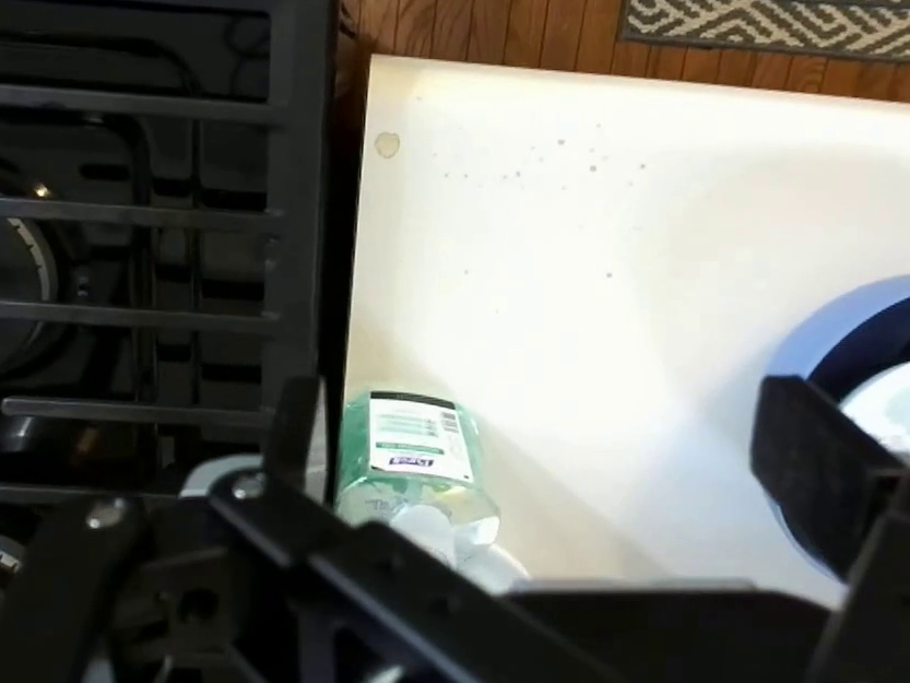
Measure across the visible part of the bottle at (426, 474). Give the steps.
Physical size ≈ 7.0 cm
Opposite edges: (339, 460), (484, 484)
Size in pixels = √((484 − 339)² + (484 − 460)²) = 147 px
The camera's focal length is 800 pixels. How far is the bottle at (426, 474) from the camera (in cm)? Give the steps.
Depth = focal length × physical size ÷ size in pixels = 800 × 7.0 ÷ 147 = 38.1 cm
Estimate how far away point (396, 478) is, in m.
0.35
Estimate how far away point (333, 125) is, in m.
0.41
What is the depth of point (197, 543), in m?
0.11
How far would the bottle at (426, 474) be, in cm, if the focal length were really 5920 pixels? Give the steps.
Depth = focal length × physical size ÷ size in pixels = 5920 × 7.0 ÷ 147 = 281.9 cm
